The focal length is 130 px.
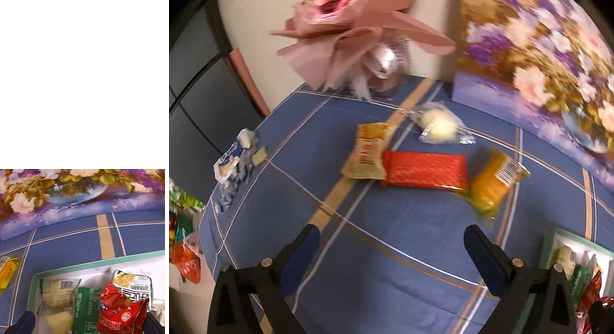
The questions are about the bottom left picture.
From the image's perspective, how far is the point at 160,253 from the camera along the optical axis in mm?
195

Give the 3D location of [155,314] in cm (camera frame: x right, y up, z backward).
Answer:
(10.5, -8.6, -14.3)

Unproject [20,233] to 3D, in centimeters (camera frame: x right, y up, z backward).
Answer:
(-20.9, 6.8, -39.9)

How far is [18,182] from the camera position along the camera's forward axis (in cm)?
29.1

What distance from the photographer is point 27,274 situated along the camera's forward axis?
0.888 ft

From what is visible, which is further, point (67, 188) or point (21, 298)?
point (67, 188)

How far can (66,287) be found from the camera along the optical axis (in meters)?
0.199

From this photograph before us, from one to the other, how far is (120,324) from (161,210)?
0.357 meters

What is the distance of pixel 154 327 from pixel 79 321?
109mm

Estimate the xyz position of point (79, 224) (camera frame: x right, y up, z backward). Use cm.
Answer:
(-0.7, 7.3, -34.0)

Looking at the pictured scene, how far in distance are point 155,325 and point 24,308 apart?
0.231 meters

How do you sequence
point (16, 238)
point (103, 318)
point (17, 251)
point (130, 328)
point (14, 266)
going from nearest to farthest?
point (130, 328) → point (103, 318) → point (14, 266) → point (17, 251) → point (16, 238)

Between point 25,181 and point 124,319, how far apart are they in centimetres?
38.0

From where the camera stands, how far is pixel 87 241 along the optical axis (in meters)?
0.290

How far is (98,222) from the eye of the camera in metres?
0.329

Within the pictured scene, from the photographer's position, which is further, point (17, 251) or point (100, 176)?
point (17, 251)

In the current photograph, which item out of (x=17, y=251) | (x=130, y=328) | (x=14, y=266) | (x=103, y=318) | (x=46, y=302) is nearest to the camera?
(x=130, y=328)

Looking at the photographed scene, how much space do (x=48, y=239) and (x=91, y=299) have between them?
0.715 feet

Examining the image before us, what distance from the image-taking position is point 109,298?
0.436ft

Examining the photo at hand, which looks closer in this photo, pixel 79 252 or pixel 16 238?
pixel 79 252

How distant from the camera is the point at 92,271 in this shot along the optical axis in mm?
221

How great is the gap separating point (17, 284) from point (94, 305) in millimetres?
194

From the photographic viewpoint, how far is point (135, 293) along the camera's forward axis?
0.158 m
